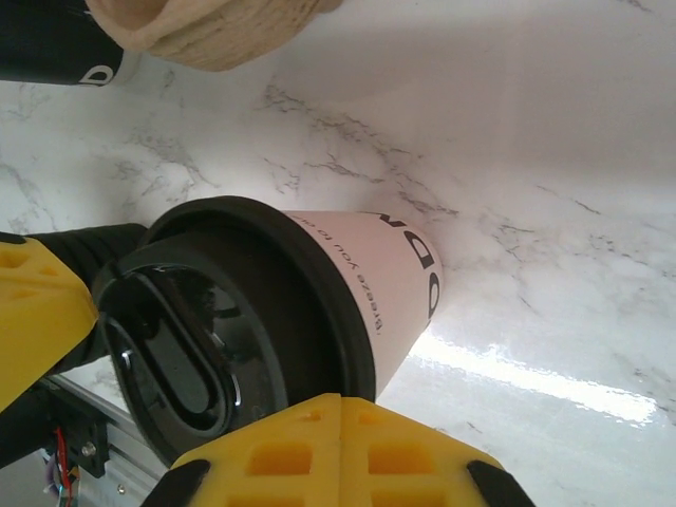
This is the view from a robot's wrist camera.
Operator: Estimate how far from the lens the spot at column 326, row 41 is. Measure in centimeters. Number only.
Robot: 20.3
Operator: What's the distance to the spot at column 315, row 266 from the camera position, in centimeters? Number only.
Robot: 9.6
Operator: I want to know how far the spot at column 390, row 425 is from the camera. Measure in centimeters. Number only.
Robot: 7.6
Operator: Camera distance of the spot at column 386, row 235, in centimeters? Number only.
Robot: 14.8
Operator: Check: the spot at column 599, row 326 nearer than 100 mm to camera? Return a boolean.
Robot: False
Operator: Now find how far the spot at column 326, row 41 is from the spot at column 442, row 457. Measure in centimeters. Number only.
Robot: 19.6
